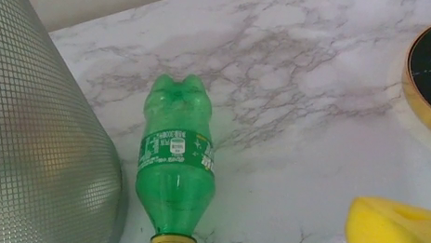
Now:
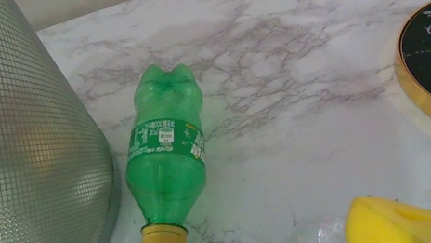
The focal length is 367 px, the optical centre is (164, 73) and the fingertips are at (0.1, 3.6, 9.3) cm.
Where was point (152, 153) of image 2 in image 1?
[164, 163]
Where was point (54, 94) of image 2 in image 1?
[66, 97]
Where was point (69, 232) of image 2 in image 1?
[77, 238]
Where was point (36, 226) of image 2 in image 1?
[44, 231]
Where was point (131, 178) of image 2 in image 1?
[141, 187]
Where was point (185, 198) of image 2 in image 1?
[194, 209]
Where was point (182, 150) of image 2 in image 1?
[193, 161]
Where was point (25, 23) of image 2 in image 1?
[41, 26]
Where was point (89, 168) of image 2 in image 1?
[98, 175]
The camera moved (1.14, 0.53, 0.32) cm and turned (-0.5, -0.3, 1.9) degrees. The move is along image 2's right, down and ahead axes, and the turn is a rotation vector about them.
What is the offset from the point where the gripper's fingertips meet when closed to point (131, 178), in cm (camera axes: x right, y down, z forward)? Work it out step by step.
Same point in image 1: (141, 187)
Lens distortion: small
With the camera's turn undone = (141, 187) rotated by (0.5, 0.3, -1.9) degrees = (147, 184)
Parallax in x = 147 - 131 = 16 px
Pixels from centre = 147 - 164 = -17 px
Depth = (focal length · move right - pixels from centre · move ahead) / parallax = (367 · 1.14 - (-17) · 0.32) / 16 = (418.38 - (-5.44)) / 16 = 423.82 / 16 = 26.5 cm
Right of the camera = (x - centre x) · depth / focal length = (131 - 164) · 26.5 / 367 = -2.4 cm
Down from the camera = (y - centre y) · depth / focal length = (178 - 73) · 26.5 / 367 = 7.6 cm
Offset = (right, down, depth) - fingertips = (-2.4, 7.6, 26.5) - (0.1, 3.6, 9.3) = (-2.5, 4.0, 17.2) cm
Between the fingers? no
